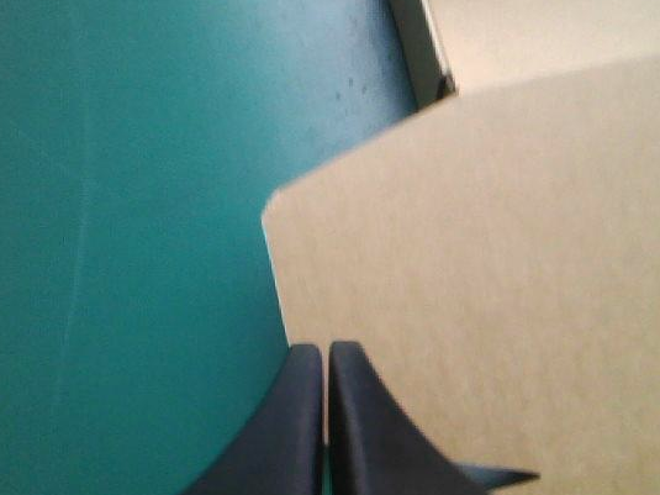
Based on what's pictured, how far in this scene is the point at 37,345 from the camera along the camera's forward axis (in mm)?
323

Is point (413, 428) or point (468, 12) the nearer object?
point (413, 428)

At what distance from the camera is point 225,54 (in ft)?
1.179

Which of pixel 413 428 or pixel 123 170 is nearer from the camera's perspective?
pixel 413 428

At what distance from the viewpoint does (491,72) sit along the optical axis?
34.8cm

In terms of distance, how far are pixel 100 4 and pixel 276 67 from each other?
12.0 centimetres

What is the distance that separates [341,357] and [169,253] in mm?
243

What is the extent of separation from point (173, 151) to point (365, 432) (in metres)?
0.290

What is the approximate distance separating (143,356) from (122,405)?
26mm

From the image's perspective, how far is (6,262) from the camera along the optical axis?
335 mm

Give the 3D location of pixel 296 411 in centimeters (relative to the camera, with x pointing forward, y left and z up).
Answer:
(9.0, 0.5, -2.4)

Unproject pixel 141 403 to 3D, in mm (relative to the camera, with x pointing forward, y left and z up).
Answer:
(314, 96, -79)

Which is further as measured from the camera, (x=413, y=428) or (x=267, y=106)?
(x=267, y=106)

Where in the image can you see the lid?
(523,270)

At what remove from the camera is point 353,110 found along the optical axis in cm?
34.6

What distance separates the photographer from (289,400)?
0.093m

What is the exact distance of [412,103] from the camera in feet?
1.133

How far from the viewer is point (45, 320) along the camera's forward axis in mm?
327
